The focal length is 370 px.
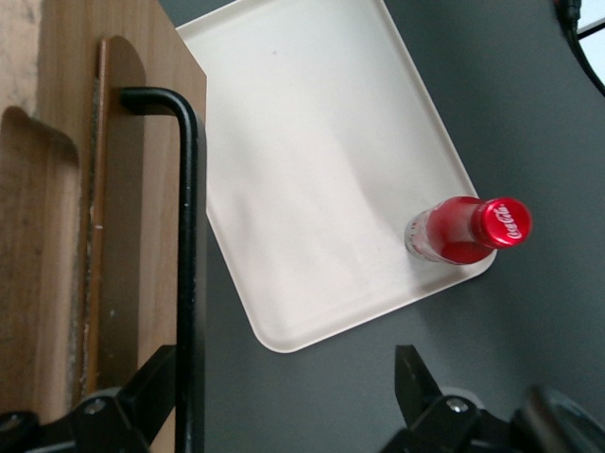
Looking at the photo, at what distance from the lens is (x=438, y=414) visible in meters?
0.091

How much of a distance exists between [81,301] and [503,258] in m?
0.380

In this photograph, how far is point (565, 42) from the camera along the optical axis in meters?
0.385

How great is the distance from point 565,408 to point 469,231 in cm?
14.4

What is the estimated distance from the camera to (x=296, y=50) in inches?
16.16

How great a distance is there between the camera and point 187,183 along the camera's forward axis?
0.431 feet

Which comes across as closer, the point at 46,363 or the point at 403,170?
the point at 46,363

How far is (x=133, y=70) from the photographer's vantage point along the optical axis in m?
0.156

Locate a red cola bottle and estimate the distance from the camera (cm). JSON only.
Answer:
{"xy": [468, 229], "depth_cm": 22.7}

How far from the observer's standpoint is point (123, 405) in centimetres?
10.4

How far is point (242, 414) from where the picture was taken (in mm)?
391

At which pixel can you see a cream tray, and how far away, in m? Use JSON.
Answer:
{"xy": [312, 180], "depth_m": 0.400}

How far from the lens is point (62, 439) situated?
9.2cm

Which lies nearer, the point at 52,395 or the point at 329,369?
the point at 52,395

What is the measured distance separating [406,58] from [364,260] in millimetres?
224

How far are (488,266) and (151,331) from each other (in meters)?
0.331

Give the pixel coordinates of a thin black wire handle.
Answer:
[190, 265]

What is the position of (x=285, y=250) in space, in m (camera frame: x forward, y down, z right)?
(0.397, 0.026, -0.024)

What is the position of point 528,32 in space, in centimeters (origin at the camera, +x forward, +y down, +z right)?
(39.0, -21.0, 24.0)

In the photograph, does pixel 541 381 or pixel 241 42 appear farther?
pixel 241 42
